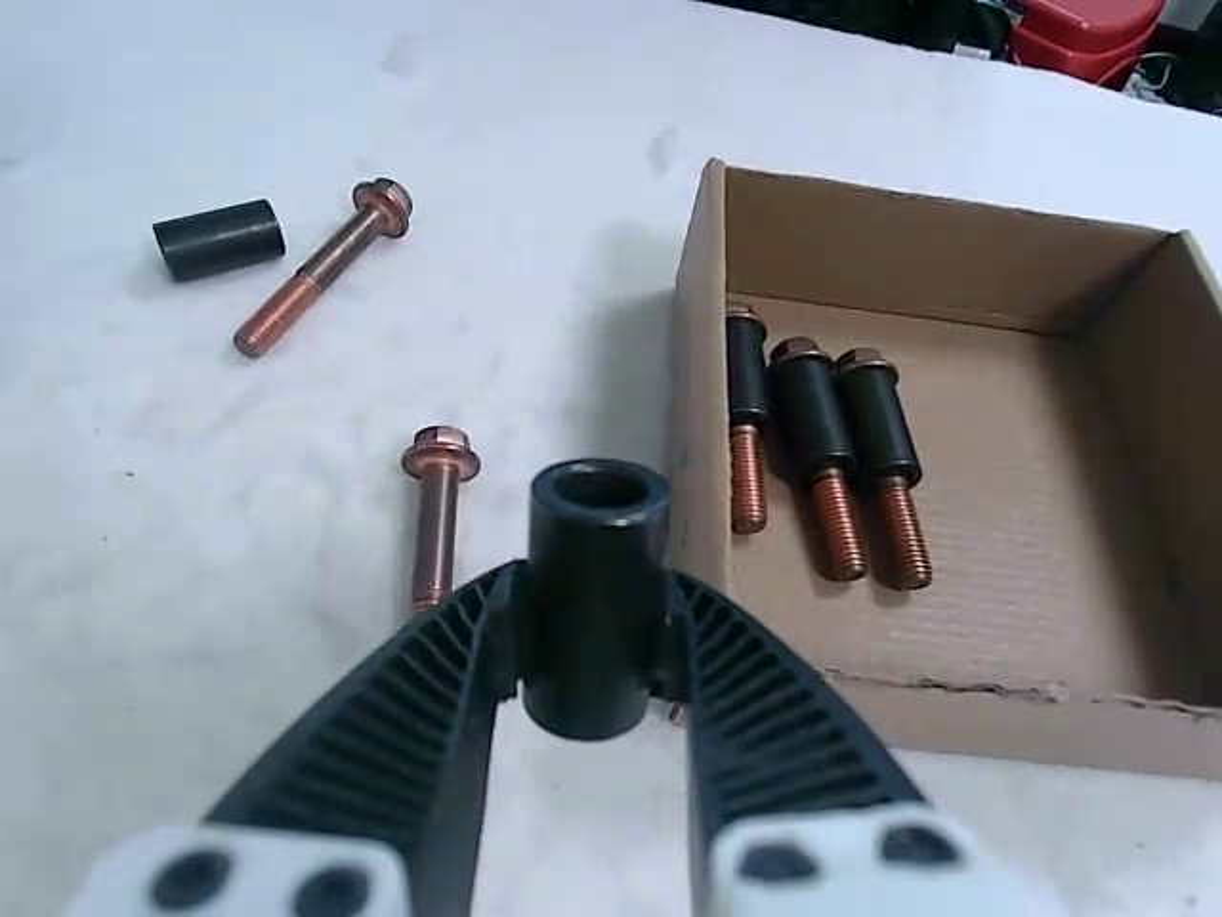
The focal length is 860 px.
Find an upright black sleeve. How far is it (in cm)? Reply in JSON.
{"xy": [596, 583], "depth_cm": 11.9}
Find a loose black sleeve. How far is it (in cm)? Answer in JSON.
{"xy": [220, 237], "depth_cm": 28.5}
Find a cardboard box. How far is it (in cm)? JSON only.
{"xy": [1070, 526], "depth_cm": 28.7}
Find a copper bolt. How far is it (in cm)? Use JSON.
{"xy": [436, 518], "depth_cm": 24.2}
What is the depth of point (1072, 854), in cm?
22.2
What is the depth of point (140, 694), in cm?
20.9
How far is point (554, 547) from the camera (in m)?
0.119
